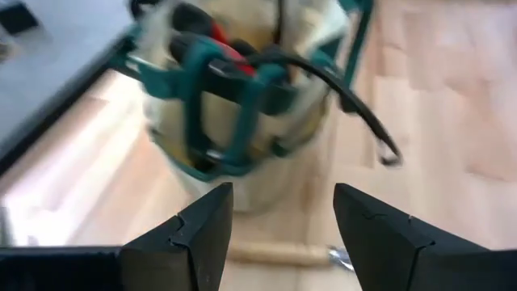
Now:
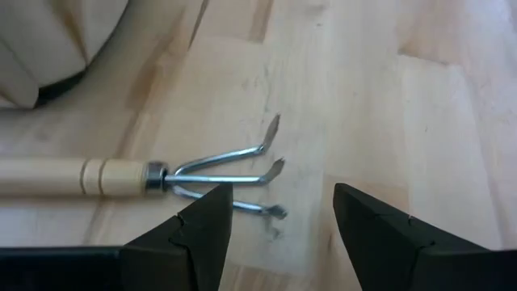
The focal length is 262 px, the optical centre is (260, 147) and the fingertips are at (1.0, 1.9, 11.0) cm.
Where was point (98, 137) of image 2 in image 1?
[288, 229]
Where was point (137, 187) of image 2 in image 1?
[319, 261]
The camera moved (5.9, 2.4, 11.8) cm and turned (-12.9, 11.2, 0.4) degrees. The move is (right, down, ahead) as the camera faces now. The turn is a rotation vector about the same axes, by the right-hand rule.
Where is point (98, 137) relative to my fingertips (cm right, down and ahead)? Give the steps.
In image 1: (288, 229)
Lens distortion: small
Corrected for the turn = (288, 229) rotated by (12.9, -11.2, -0.4) degrees = (237, 167)
Disparity in x = 237 - 98 = 139 px
Pixels from centre = 237 - 260 = -23 px
Depth = (focal length * move right - pixels from centre * move ahead) / disparity = (262 * 5.9 - (-23) * 11.8) / 139 = (1545.8 - (-271.4)) / 139 = 1817.2 / 139 = 13.1 cm
Right of the camera = (x - centre x) * depth / focal length = (98 - 260) * 13.1 / 262 = -8.1 cm
Down from the camera = (y - centre y) * depth / focal length = (137 - 147) * 13.1 / 262 = -0.5 cm
From the fingertips = (right, down, depth) - fingertips = (-8.1, -0.5, 13.1) - (1.0, 1.9, 11.0) = (-9.1, -2.4, 2.1) cm
If I closed now, would that point be between the fingertips? no
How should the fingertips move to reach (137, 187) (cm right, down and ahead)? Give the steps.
In image 1: (319, 261)
Lens distortion: small
Corrected for the turn = (319, 261) rotated by (12.9, -11.2, -0.4) degrees = (265, 194)
Disparity in x = 265 - 137 = 128 px
Pixels from centre = 265 - 260 = 5 px
Depth = (focal length * move right - pixels from centre * move ahead) / disparity = (262 * 5.9 - 5 * 11.8) / 128 = (1545.8 - 59) / 128 = 1486.8 / 128 = 11.6 cm
Right of the camera = (x - centre x) * depth / focal length = (137 - 260) * 11.6 / 262 = -5.4 cm
Down from the camera = (y - centre y) * depth / focal length = (187 - 147) * 11.6 / 262 = 1.8 cm
From the fingertips = (right, down, depth) - fingertips = (-5.4, 1.8, 11.6) - (1.0, 1.9, 11.0) = (-6.4, -0.1, 0.6) cm
If I closed now, would that point be between the fingertips? no
